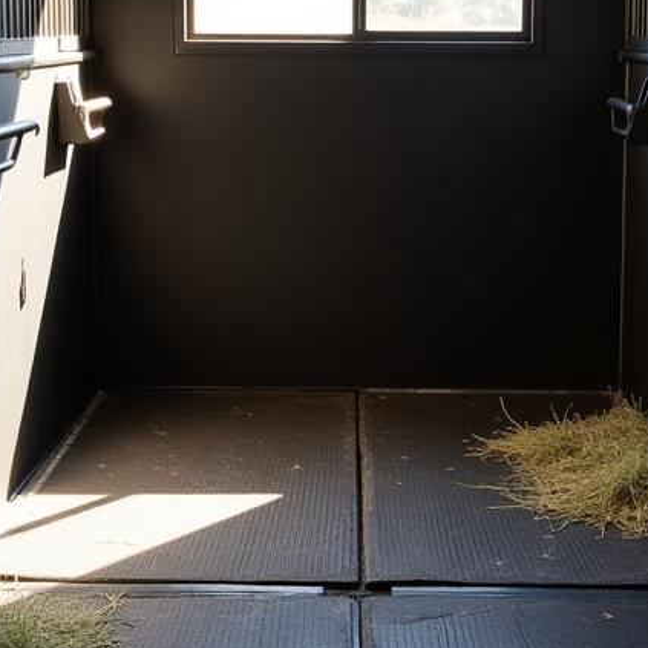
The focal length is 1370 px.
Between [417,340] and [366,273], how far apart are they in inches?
12.3

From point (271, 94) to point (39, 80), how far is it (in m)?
1.03

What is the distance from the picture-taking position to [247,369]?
511 centimetres

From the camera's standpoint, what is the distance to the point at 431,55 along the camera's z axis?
4864 millimetres

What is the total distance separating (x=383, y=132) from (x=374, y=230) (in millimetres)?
359

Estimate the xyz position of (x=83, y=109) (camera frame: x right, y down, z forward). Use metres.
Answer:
(-0.78, -0.70, 4.44)

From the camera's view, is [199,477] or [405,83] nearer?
[199,477]

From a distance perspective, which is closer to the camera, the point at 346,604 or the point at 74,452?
the point at 346,604

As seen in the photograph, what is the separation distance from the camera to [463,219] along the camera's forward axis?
16.3 feet

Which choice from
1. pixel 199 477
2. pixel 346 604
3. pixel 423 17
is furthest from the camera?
pixel 423 17

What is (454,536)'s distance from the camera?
3.64 m

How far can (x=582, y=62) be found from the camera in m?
4.87

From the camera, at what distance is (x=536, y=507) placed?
3.86m

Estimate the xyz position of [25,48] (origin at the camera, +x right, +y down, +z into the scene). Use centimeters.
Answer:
(-88, -81, 401)

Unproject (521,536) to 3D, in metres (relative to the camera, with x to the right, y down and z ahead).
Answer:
(0.51, 0.55, 3.65)

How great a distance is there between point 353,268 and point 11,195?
1521 mm

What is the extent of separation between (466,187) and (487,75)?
0.41 metres

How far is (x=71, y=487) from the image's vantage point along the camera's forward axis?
406 cm

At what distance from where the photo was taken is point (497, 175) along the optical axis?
4940 millimetres

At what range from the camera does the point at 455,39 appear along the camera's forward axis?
4.87 metres

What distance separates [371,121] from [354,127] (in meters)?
0.07

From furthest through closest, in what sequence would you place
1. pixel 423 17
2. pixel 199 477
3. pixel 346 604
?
pixel 423 17 → pixel 199 477 → pixel 346 604

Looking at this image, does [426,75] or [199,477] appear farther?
[426,75]
